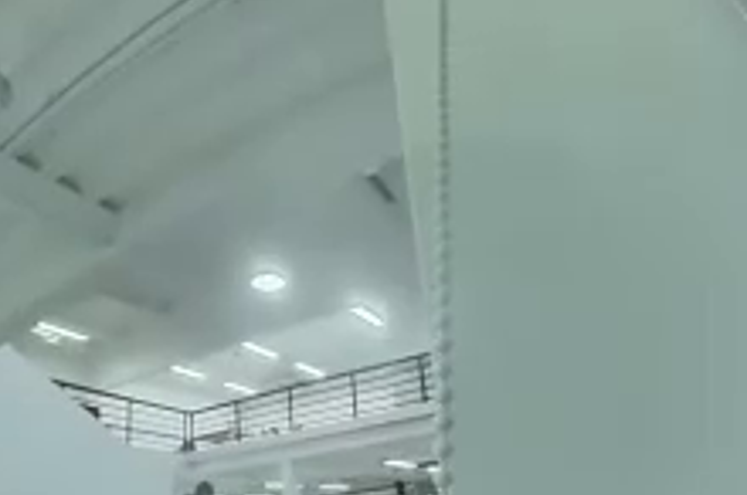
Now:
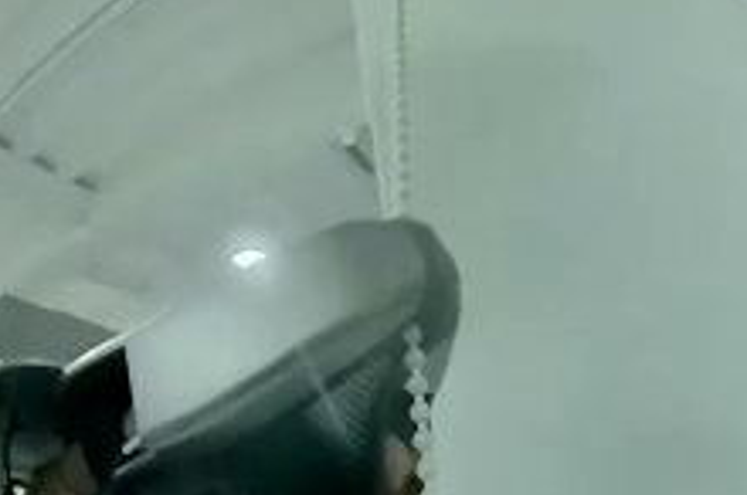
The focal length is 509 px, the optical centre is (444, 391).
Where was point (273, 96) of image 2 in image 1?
[301, 127]
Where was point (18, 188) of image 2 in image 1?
[44, 206]
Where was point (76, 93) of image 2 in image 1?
[106, 116]
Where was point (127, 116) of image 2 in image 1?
[156, 141]
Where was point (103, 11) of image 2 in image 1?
[136, 37]
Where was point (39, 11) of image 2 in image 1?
[72, 34]
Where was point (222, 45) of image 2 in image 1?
[253, 76]
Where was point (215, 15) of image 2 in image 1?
[247, 45]
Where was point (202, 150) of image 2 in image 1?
[229, 178]
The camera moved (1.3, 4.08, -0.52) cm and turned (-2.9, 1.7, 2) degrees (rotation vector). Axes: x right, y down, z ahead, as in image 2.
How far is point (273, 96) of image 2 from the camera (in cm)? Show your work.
Match in image 1: (301, 127)
Lens distortion: too large to triangulate
Depth ≈ 172.6 cm
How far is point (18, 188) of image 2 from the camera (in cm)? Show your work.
Match in image 1: (44, 206)
Lens distortion: too large to triangulate
Depth ≈ 169.3 cm
